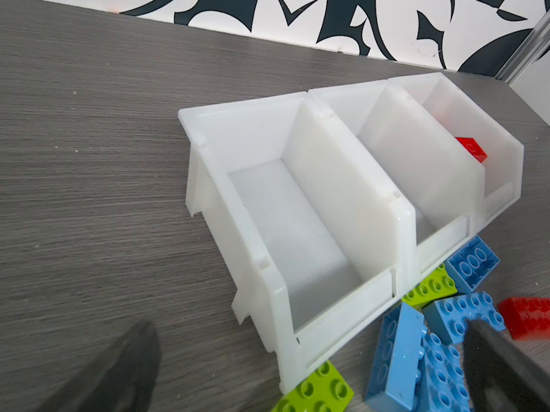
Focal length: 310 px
**Which horizontal direction in the image must a gripper holding the red lego brick located at x=537, y=318 go to deliver it to the studs-up brick located at x=447, y=314, right or left? Format: JSON**
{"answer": "left"}

**In a swap of the studs-up brick located at x=447, y=314 and the red lego brick located at x=537, y=318, is the studs-up brick located at x=447, y=314's trip across the image toward the left or right? Format: JSON**
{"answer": "right"}

